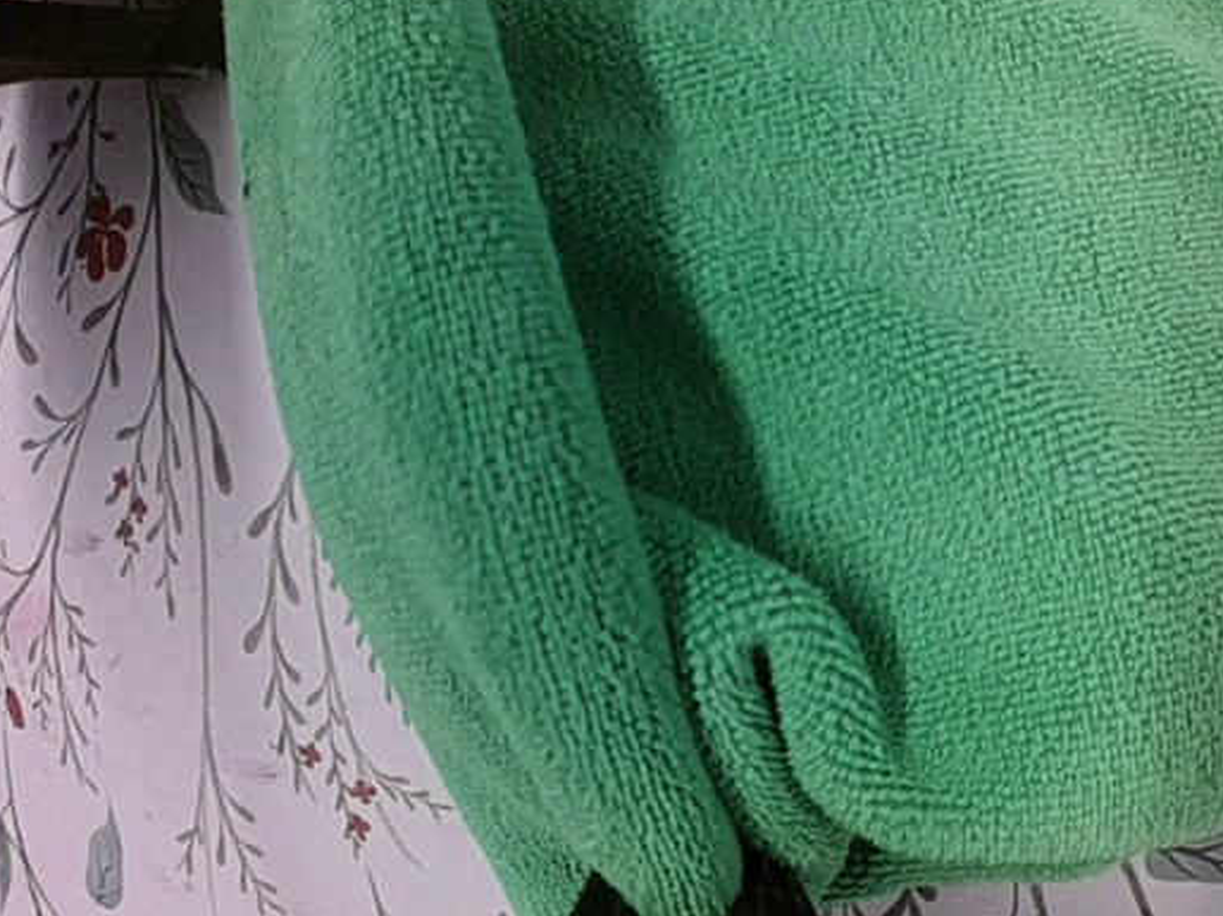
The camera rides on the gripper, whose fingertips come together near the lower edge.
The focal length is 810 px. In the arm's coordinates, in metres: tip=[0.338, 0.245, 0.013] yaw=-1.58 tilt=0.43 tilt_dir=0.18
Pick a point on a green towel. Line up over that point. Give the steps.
Green towel: pixel (854, 330)
Going straight down, the gripper lands at: (697, 838)
Offset right in the picture ≈ 0.019 m
Offset up in the picture ≈ 0.066 m
Picture right, in the arm's axes = (cos(yaw), sin(yaw)) = (cos(-1.58), sin(-1.58)) = (-0.009, -1.000)
Picture up, in the arm's axes = (-sin(yaw), cos(yaw)) = (1.000, -0.009)
Move = offset right × picture right + offset up × picture up = 0.019 × (-0.009, -1.000) + 0.066 × (1.000, -0.009) = (0.066, -0.020) m
New position = tip + move = (0.338, 0.245) + (0.066, -0.020) = (0.404, 0.225) m
Length of the move = √(0.066² + (-0.020)²) = 0.069 m
Lined up already (within 0.02 m)? 0.069 ≥ 0.02, so no
